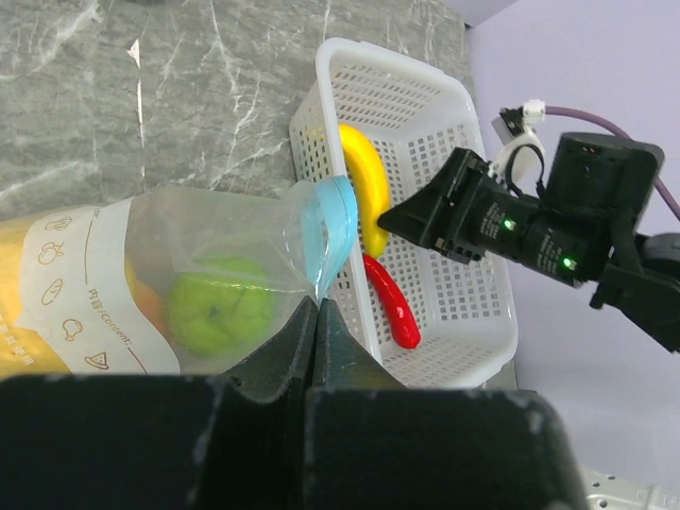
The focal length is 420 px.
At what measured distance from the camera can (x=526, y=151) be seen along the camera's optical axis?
38.9cm

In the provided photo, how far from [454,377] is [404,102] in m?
0.322

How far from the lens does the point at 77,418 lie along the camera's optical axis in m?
0.032

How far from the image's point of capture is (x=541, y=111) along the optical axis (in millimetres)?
371

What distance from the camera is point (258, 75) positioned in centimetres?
43.7

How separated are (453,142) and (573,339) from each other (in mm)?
415

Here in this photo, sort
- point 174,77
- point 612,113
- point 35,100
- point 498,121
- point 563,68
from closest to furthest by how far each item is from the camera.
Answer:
1. point 35,100
2. point 174,77
3. point 498,121
4. point 612,113
5. point 563,68

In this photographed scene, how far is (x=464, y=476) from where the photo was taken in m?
0.029

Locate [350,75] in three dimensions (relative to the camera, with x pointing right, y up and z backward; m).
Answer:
(0.012, 0.184, -0.418)

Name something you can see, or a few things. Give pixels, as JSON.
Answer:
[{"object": "zip-top bag", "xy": [138, 250]}, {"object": "zipper", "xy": [325, 225]}]

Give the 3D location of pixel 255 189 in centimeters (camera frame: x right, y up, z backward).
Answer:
(-8.2, 6.8, -41.3)

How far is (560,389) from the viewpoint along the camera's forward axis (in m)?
0.721

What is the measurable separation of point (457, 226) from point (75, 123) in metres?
0.326

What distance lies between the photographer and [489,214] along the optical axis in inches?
14.73

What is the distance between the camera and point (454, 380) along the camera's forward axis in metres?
0.420

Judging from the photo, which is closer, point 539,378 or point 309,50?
point 309,50

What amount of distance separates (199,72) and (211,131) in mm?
57

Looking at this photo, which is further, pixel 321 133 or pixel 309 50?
pixel 309 50
